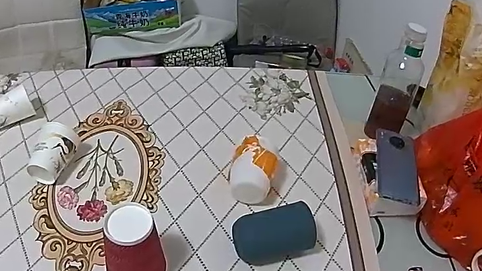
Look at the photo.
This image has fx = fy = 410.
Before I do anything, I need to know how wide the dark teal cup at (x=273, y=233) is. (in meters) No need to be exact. 0.08 m or so.
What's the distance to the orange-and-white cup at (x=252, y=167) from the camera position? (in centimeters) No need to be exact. Looks like 61 cm.
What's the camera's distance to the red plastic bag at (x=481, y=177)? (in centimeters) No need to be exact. Its depth is about 50 cm.
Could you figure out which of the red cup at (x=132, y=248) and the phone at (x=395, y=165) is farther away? The farther one is the phone.
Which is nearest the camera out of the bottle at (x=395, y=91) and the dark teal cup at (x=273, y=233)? I'd say the dark teal cup.
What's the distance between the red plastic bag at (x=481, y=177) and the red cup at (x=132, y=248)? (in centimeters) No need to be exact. Around 52 cm.
